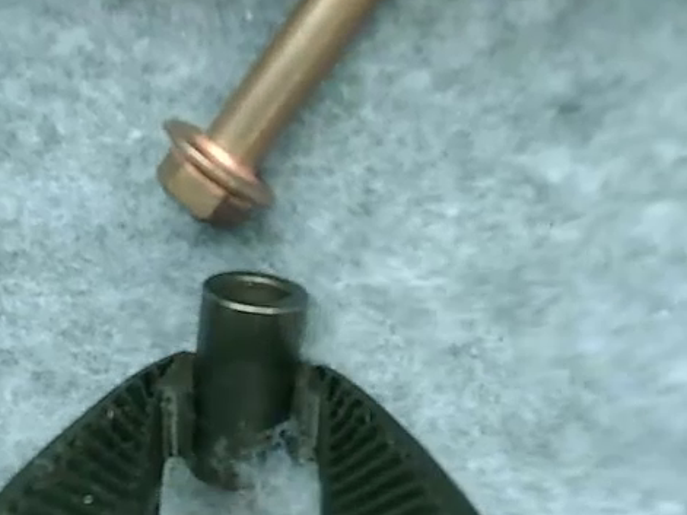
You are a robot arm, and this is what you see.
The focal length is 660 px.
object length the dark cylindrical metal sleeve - 3.7 centimeters.
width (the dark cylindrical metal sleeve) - 1.7 centimeters.
